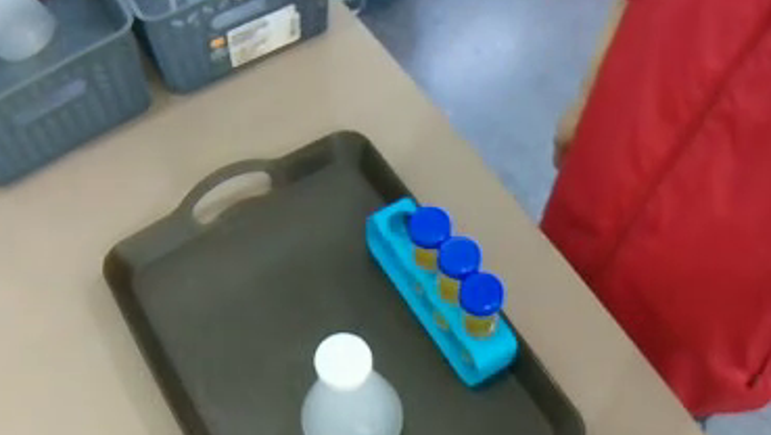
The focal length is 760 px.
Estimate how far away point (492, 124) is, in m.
1.94
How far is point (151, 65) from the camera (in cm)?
80.8
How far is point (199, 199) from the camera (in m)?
0.70
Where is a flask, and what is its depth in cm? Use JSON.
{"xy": [349, 413], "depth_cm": 54.9}
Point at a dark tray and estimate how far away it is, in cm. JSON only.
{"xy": [230, 331], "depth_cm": 66.6}
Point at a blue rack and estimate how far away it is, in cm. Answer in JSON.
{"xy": [448, 310], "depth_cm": 61.7}
